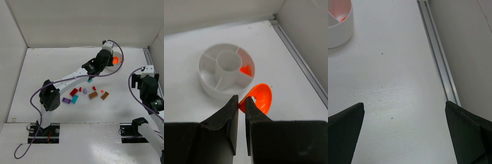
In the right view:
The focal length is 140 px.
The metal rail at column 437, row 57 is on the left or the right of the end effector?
Right.

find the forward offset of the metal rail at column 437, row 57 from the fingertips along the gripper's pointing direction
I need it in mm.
About 307 millimeters.

